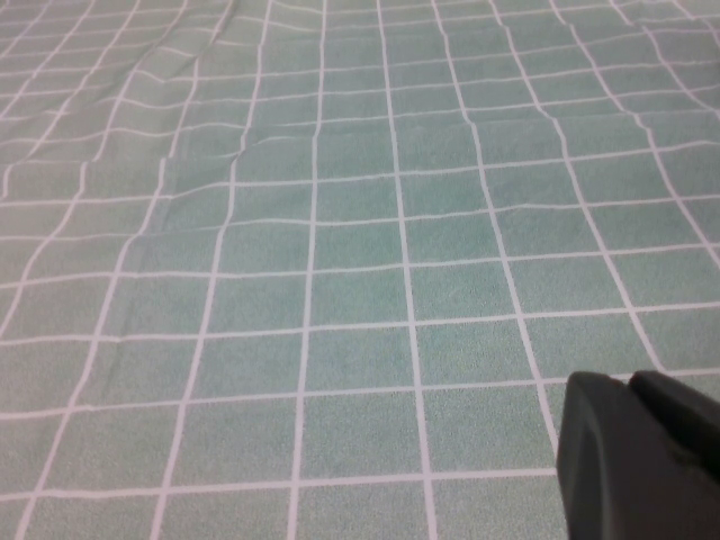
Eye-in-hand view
Please report the distance between the lens and the spot at pixel (476, 484).
24.6 centimeters
Please report the distance between the lens and the spot at pixel (505, 145).
40.8 centimeters
Please report the distance between the lens and the spot at pixel (386, 125).
44.5 centimeters
Please report the distance between the lens and the spot at pixel (447, 36).
54.5 centimeters
Please report the distance between the lens and the spot at pixel (108, 35).
61.4 centimeters
Please report the distance between the lens and the spot at pixel (429, 159).
40.7 centimeters
From the camera's point of view, is the spot at pixel (360, 145) more than 20 centimeters away?
yes
